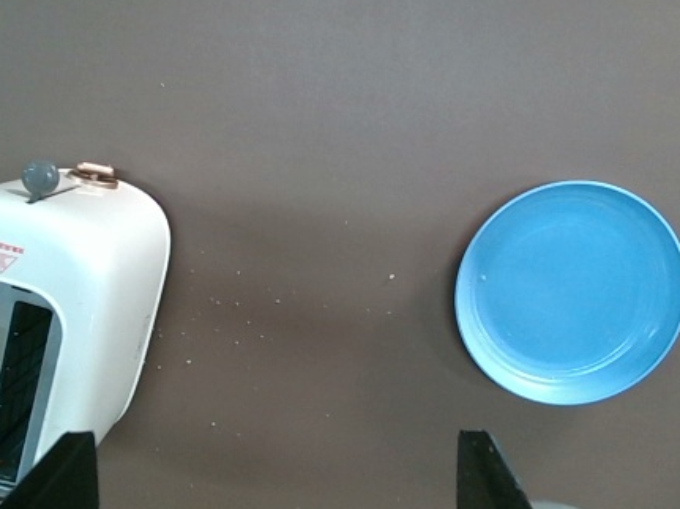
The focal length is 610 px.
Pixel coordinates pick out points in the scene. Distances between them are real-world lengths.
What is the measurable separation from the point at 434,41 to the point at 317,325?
0.266 meters

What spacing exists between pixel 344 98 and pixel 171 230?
0.190 meters

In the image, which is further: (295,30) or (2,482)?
(295,30)

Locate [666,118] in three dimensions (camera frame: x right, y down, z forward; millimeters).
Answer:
(281, -117, 528)

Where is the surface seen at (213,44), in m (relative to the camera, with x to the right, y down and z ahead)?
(-0.106, -0.177, 0.500)

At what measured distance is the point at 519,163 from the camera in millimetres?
530

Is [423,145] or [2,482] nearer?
[2,482]

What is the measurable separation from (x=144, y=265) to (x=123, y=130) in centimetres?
13.7

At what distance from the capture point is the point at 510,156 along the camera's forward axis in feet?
1.736

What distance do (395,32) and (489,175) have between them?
0.147 m

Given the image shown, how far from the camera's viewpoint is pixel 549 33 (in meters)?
0.509

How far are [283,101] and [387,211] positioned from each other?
13.1 cm

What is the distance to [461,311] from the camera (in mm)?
537

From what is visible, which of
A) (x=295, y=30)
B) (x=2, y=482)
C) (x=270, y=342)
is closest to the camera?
(x=2, y=482)

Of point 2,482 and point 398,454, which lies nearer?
point 2,482

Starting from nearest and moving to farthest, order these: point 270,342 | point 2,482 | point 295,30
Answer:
point 2,482 → point 295,30 → point 270,342

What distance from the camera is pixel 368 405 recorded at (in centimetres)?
57.2

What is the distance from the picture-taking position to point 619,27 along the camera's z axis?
51.0 centimetres

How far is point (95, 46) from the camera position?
0.496 m

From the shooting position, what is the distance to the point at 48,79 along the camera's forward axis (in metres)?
0.500

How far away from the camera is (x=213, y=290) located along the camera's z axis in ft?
1.785

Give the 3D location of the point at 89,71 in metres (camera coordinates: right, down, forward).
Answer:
(-0.213, -0.155, 0.500)

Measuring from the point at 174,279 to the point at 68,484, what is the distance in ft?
1.365
